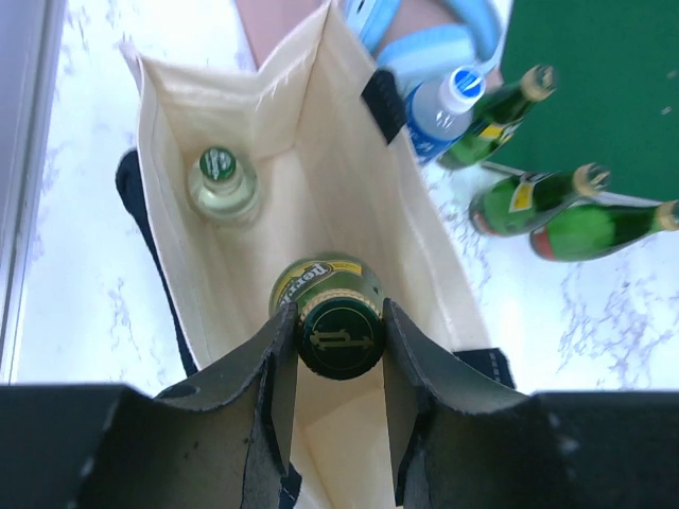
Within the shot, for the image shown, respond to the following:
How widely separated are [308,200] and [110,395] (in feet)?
1.541

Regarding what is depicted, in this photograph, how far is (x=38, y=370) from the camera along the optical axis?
0.428 m

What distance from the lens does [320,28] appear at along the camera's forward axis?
0.262 m

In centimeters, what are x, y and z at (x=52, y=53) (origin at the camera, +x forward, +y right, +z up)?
(46.6, -33.2, 22.9)

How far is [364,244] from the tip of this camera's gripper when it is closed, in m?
0.246

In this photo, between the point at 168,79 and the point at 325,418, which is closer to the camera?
the point at 168,79

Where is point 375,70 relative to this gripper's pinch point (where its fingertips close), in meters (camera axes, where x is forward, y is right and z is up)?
(0.104, 0.020, 0.132)

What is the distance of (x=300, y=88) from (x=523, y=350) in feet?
1.407

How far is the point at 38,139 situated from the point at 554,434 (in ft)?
1.872

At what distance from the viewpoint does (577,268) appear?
0.571 metres

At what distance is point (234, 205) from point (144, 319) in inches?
7.45

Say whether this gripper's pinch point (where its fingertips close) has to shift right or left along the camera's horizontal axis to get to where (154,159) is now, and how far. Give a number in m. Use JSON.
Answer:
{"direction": "left", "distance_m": 0.106}

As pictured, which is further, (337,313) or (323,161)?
(323,161)

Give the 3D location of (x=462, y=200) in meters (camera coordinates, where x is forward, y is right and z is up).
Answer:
(0.544, 0.153, 0.072)

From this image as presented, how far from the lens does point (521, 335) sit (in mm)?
544

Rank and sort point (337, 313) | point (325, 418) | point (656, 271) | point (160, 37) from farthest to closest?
point (656, 271) > point (160, 37) > point (325, 418) > point (337, 313)

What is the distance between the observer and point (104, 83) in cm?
46.7

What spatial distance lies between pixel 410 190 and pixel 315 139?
0.168 m

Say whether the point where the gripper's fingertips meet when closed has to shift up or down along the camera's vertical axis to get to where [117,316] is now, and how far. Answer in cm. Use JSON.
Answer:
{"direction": "down", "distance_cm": 4.7}

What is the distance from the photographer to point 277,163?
491 millimetres

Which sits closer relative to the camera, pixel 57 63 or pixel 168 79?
pixel 168 79

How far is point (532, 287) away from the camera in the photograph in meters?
0.554

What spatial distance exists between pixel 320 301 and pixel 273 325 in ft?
0.052

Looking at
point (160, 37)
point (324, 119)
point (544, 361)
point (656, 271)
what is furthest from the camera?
point (656, 271)

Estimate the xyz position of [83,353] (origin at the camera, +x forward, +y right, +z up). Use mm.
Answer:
(438, -279, -104)

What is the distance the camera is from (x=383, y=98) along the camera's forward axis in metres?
0.257

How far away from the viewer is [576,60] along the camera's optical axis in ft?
1.846
